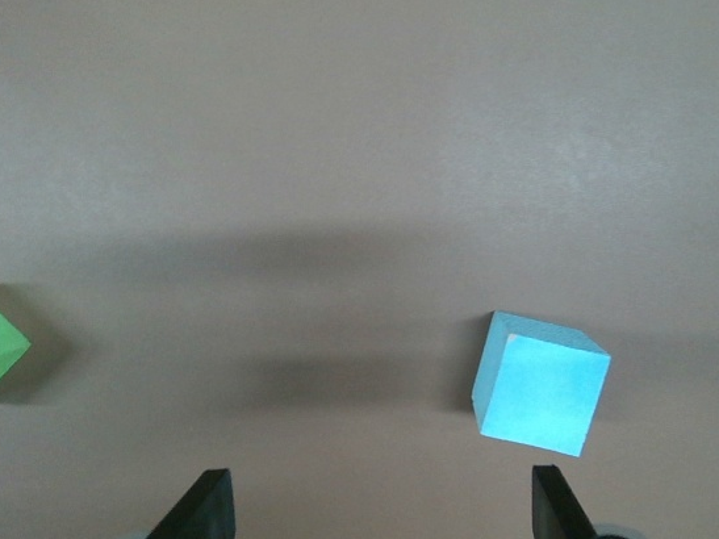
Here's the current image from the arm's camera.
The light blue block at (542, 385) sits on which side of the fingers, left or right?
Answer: In the photo, the light blue block at (542, 385) is found to the right of the gripper.
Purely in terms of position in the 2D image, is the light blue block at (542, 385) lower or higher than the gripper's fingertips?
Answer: The light blue block at (542, 385) is higher in the 2D image.
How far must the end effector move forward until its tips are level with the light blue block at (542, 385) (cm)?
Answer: The remaining forward travel before the fingers are even with the light blue block at (542, 385) is 11.5 cm.
